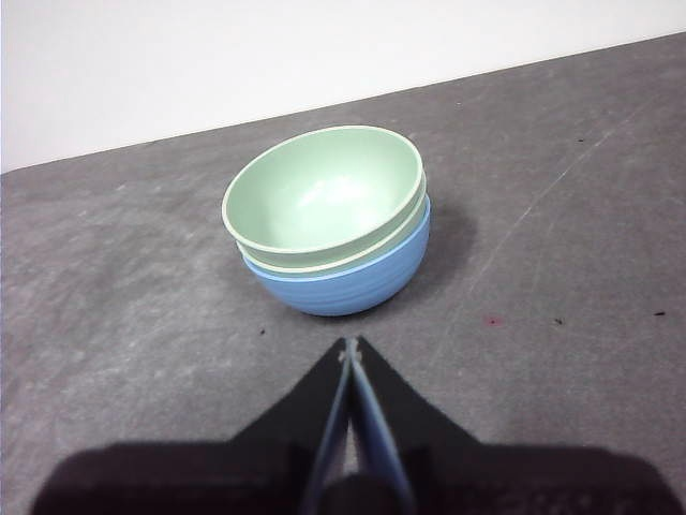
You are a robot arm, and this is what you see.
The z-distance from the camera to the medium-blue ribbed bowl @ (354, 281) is 289 mm.
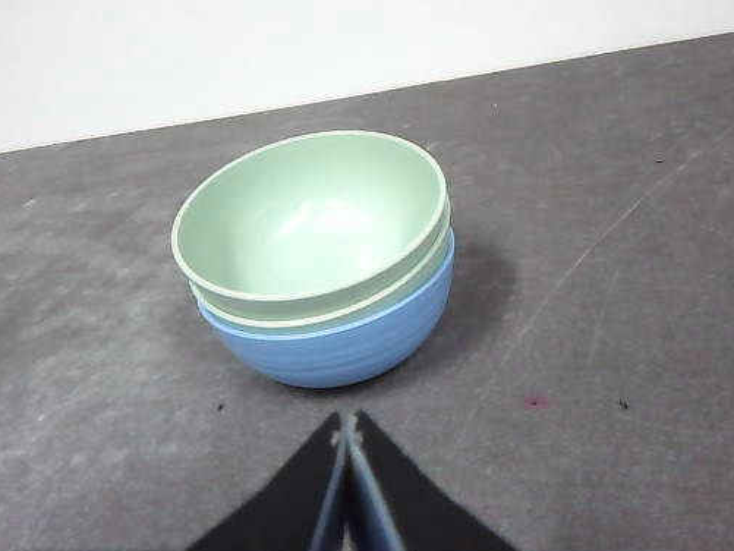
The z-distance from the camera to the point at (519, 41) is 691 mm.
